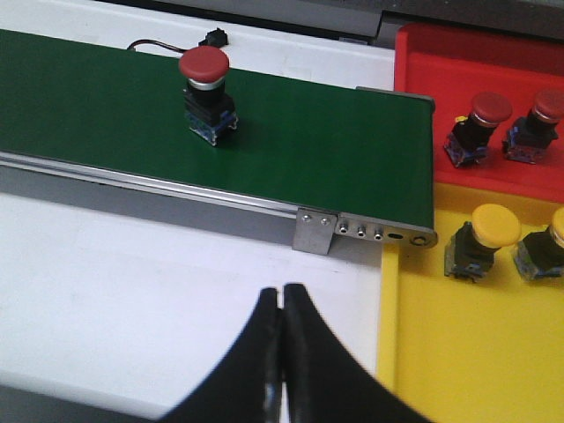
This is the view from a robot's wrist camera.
Looking from the bottom of the picture upward, is the yellow button near (496,225) seen earlier than the red button near (204,63)?
[1] no
[2] yes
2
Would the yellow button near (496,225) be left of centre in a horizontally flipped copy of this image?
[1] no
[2] yes
2
Keeping the yellow button near (496,225) visible while masking the red button near (204,63), from which side of the image should a card slide in: right or left?
[1] right
[2] left
2
If you stood opposite the camera facing the lens, which side is the yellow tray near (471,352) on, left or right?
[1] right
[2] left
2
